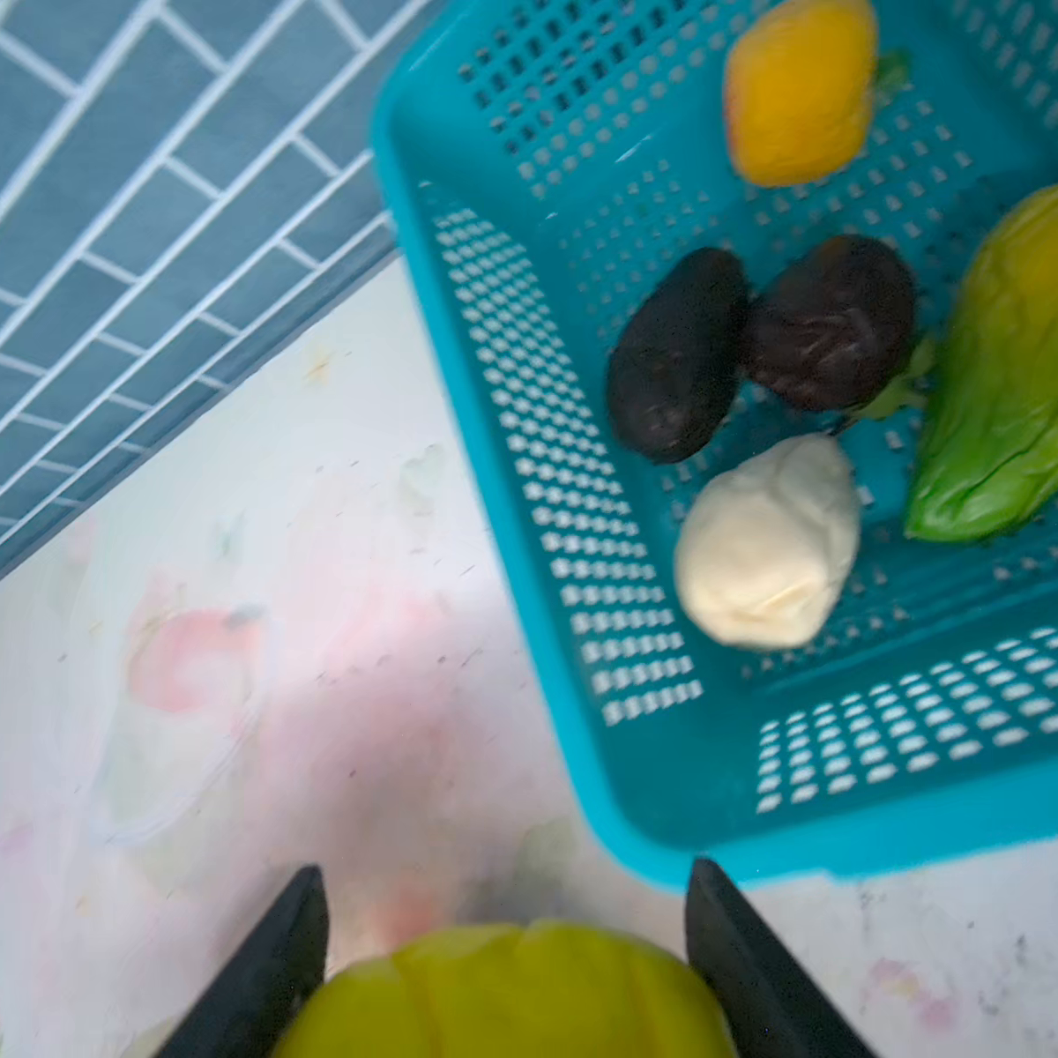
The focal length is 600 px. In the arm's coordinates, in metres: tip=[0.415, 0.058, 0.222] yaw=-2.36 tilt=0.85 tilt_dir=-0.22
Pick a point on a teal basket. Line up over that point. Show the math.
Teal basket: at (645, 805)
Going straight down, the gripper lands at: (490, 890)
Error right in the image: about -0.011 m (measured in the arm's xy plane; from this camera angle, the point appears right of the landing spot)
Error up in the image: about -0.006 m (measured in the arm's xy plane; from this camera angle, the point appears above the landing spot)
Image right, in the arm's axes = (cos(yaw), sin(yaw)) = (cos(-2.36), sin(-2.36)) = (-0.710, -0.704)
Image up, in the arm's axes = (-sin(yaw), cos(yaw)) = (0.704, -0.710)
Move = error right * image right + error up * image up = -0.011 * (-0.710, -0.704) + (-0.006) * (0.704, -0.710) = (0.004, 0.012) m
Goal = tip + move = (0.415, 0.058) + (0.004, 0.012) = (0.419, 0.070) m
Length of the move = sqrt(0.004^2 + 0.012^2) = 0.013 m
Already lined up (within 0.02 m)? 0.013 < 0.02, so yes
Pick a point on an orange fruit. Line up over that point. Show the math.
Orange fruit: at (795, 91)
Going straight down, the gripper lands at: (490, 890)
Error right in the image: about 0.057 m
Error up in the image: about 0.248 m
Image right, in the arm's axes = (cos(yaw), sin(yaw)) = (cos(-2.36), sin(-2.36)) = (-0.710, -0.704)
Image up, in the arm's axes = (-sin(yaw), cos(yaw)) = (0.704, -0.710)
Move = error right * image right + error up * image up = 0.057 * (-0.710, -0.704) + 0.248 * (0.704, -0.710) = (0.134, -0.216) m
Goal = tip + move = (0.415, 0.058) + (0.134, -0.216) = (0.549, -0.158) m
Length of the move = sqrt(0.134^2 + (-0.216)^2) = 0.254 m
Already lined up (within 0.02 m)? 0.254 >= 0.02, so no
